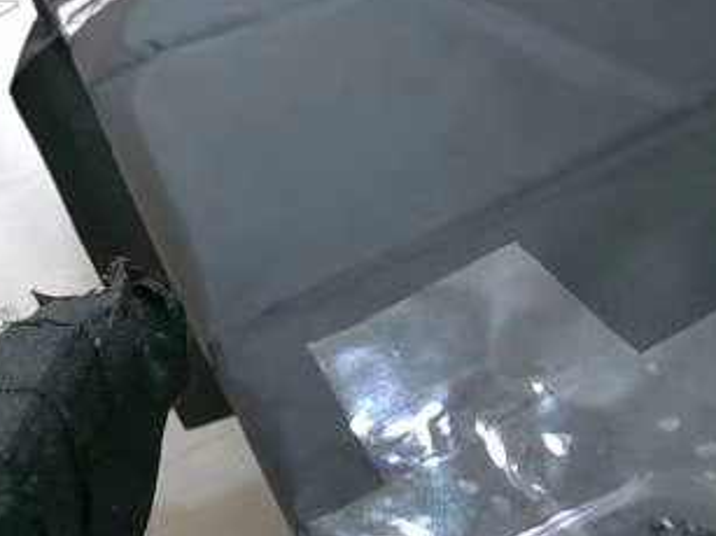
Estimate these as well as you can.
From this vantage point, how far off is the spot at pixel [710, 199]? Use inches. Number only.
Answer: 8
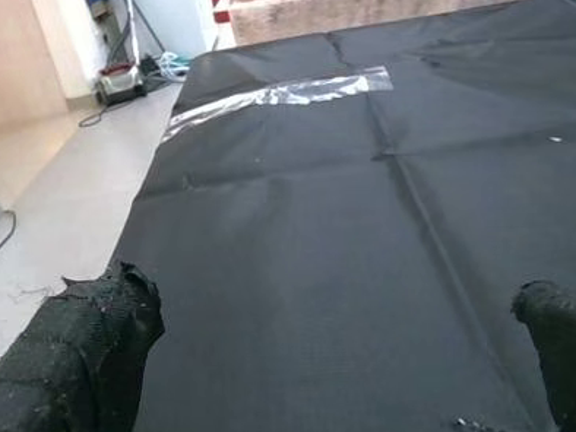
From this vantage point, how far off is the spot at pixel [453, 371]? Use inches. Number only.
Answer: 7
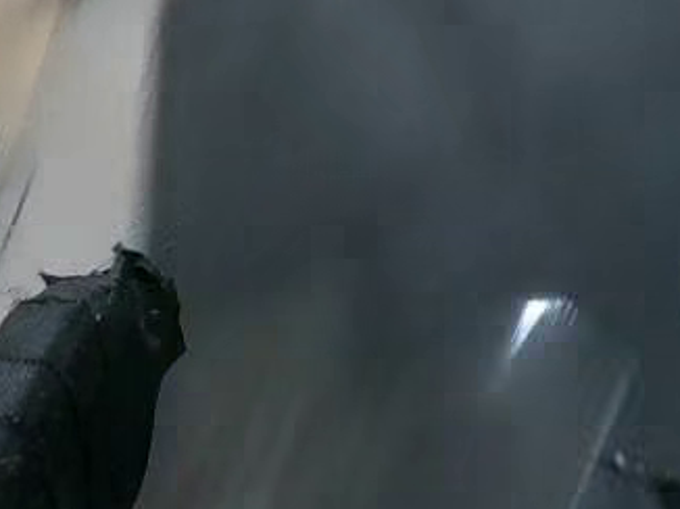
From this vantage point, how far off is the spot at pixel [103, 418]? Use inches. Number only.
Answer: 3
